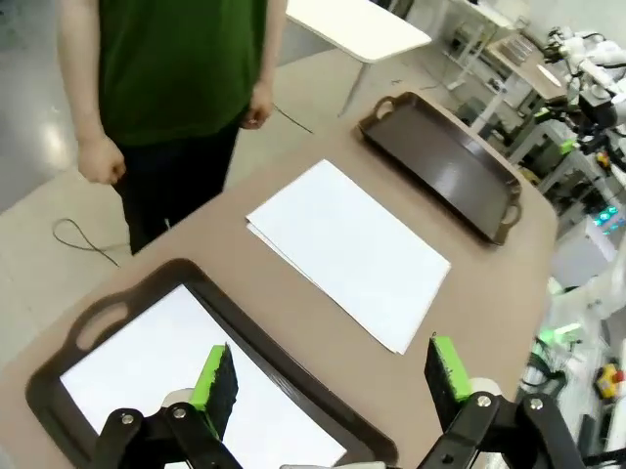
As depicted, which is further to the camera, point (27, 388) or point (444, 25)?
point (444, 25)

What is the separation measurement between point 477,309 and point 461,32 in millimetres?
4507

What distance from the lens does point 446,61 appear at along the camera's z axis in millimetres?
3369

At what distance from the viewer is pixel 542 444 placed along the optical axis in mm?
73

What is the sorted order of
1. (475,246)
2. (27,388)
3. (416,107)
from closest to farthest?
(27,388) < (475,246) < (416,107)

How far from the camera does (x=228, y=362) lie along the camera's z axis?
13.4 cm

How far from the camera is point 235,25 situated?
1.664 feet

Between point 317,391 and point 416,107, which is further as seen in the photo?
point 416,107

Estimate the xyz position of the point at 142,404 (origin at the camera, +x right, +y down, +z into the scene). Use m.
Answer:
(-0.196, 0.192, 0.346)

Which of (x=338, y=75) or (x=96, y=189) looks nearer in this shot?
(x=96, y=189)

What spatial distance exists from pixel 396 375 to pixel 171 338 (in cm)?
30.9

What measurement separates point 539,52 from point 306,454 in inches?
130.37

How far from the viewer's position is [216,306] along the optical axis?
43.3 cm

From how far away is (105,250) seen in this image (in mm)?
1318

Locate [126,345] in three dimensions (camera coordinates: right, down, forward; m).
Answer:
(-0.223, 0.129, 0.374)

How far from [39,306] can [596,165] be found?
309.3 cm

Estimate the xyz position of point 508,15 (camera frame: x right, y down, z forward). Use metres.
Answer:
(2.550, -2.900, 3.418)

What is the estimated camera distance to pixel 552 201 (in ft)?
7.51

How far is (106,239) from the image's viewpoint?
1342 millimetres

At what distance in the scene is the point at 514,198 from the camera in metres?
0.77

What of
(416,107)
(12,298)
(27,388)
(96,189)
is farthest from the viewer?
(96,189)

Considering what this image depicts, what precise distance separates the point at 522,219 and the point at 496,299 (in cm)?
29.2

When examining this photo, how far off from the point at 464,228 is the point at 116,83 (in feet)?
2.29
